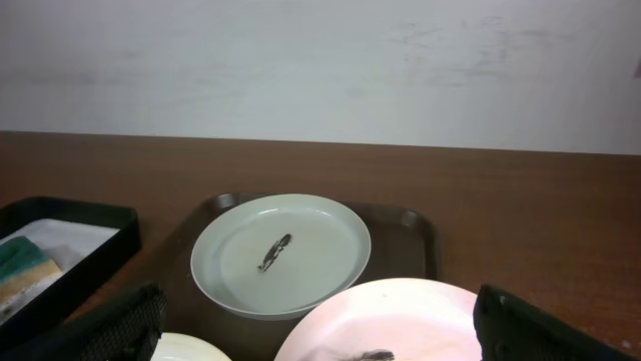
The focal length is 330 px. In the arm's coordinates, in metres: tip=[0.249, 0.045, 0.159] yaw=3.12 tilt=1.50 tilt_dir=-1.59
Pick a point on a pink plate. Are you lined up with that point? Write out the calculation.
Pink plate: at (386, 321)
Where the gripper would land if lowered vertically: below the picture
Offset right in the picture ≈ 0.050 m
Offset up in the picture ≈ 0.120 m
Picture right, in the arm's axes = (cos(yaw), sin(yaw)) = (cos(3.12), sin(3.12)) = (-1.000, 0.022)
Picture up, in the arm's axes = (-sin(yaw), cos(yaw)) = (-0.022, -1.000)
Move = offset right × picture right + offset up × picture up = 0.050 × (-1.000, 0.022) + 0.120 × (-0.022, -1.000) = (-0.053, -0.119) m
Target = tip + move = (0.249, 0.045) + (-0.053, -0.119) = (0.196, -0.074) m
Distance to move = √((-0.053)² + (-0.119)²) = 0.130 m
Lined up (within 0.02 m)? 0.130 ≥ 0.02, so no
